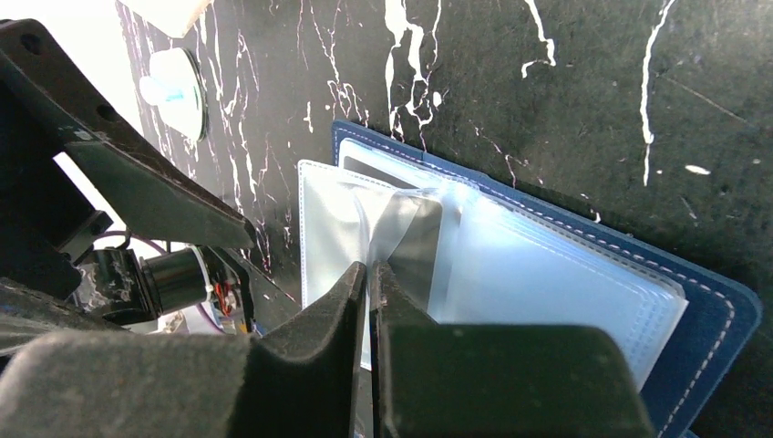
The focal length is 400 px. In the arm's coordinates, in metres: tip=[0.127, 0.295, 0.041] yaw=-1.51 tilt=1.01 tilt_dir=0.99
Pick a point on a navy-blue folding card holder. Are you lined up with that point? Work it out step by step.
Navy-blue folding card holder: at (723, 314)
Spot straight below the gripper: (419, 251)
Offset right in the picture ≈ 0.098 m
Offset up in the picture ≈ 0.019 m (measured parallel to the ground, though from here the point appears below the landing spot)
Picture right, in the arm's axes = (cos(yaw), sin(yaw)) = (cos(-1.51), sin(-1.51)) = (0.061, -0.998)
Picture up, in the arm's axes = (-sin(yaw), cos(yaw)) = (0.998, 0.061)
Move = offset right × picture right + offset up × picture up = 0.098 × (0.061, -0.998) + 0.019 × (0.998, 0.061) = (0.025, -0.097) m
Goal = tip + move = (0.127, 0.295) + (0.025, -0.097) = (0.152, 0.198) m
Distance to move = √(0.025² + (-0.097)²) = 0.100 m
Lined up (within 0.02 m)? 0.100 ≥ 0.02, so no
